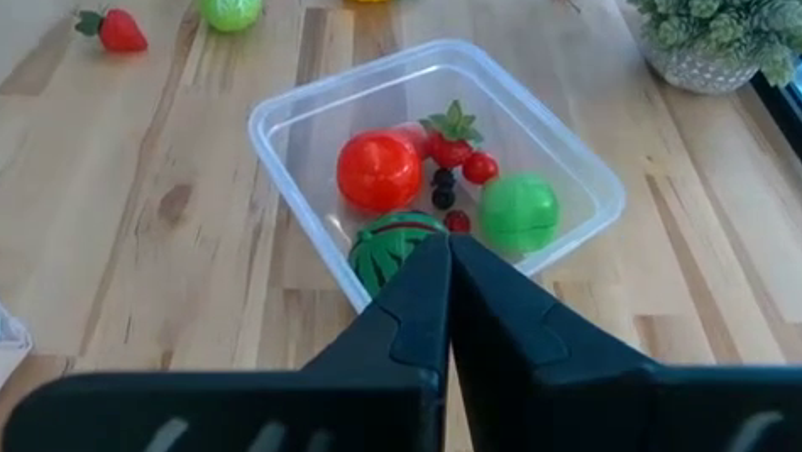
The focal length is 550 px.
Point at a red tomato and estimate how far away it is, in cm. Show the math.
Pixel: (378, 170)
Edges: (337, 172), (422, 172)
Span in the image = 422 - 337 = 85 px
Actual span ≈ 5.2 cm
Depth = focal length * actual span / span in the image = 550 * 5.2 / 85 = 33.6 cm
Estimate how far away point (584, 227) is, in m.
0.294
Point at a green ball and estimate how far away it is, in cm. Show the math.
Pixel: (523, 209)
Edges: (479, 232), (556, 196)
Span in the image = sqrt((556 - 479)^2 + (232 - 196)^2) = 85 px
Actual span ≈ 4.8 cm
Depth = focal length * actual span / span in the image = 550 * 4.8 / 85 = 31.1 cm
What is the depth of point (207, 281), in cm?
32.2
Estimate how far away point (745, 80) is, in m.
0.463
